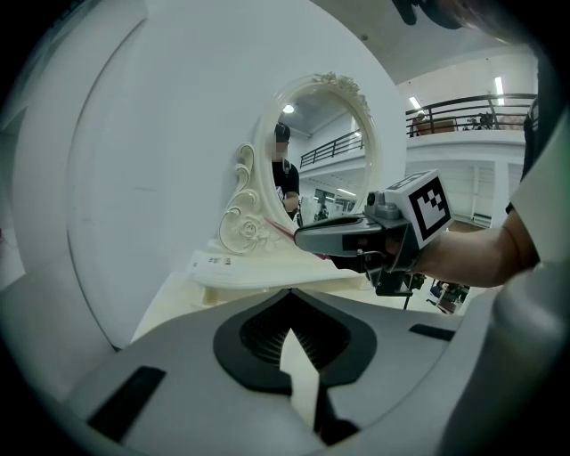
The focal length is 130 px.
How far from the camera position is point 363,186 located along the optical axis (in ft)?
1.83

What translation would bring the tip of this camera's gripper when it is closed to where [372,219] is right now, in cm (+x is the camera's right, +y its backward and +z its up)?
(10.1, -4.2, 6.1)

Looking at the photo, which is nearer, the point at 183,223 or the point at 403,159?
the point at 183,223

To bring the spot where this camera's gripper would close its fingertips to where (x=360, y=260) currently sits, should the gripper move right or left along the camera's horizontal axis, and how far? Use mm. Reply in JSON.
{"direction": "right", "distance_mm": 94}

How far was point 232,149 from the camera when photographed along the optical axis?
1.160 feet

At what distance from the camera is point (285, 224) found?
415 millimetres

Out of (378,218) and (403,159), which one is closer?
(378,218)

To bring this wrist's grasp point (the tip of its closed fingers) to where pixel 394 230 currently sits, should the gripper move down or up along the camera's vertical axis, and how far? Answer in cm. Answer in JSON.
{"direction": "up", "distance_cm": 4.8}

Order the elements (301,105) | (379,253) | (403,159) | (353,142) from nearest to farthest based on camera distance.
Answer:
(379,253), (301,105), (353,142), (403,159)

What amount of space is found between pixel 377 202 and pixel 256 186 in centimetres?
30.2

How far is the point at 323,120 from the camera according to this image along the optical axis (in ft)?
1.40

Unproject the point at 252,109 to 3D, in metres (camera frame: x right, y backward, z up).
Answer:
(-0.105, -0.337, 0.362)

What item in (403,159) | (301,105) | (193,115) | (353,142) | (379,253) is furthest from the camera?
(403,159)

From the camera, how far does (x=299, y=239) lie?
0.554ft

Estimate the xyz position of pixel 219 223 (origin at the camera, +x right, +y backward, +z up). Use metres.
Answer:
(-0.185, -0.351, 0.004)

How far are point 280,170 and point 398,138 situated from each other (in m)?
0.82

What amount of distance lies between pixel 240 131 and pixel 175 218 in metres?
0.33

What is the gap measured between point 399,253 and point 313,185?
0.40m

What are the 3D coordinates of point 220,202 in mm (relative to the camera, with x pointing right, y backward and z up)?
(-197, -377, 69)

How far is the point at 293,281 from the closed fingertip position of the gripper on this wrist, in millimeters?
245

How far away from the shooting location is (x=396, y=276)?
13.7 cm

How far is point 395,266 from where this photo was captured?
0.12m

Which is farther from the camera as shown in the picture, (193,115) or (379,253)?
(193,115)

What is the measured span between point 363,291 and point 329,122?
2.273 feet

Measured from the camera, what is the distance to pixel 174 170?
30.7cm

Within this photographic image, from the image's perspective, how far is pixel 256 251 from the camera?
0.41 meters

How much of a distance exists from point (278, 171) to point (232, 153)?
14.9cm
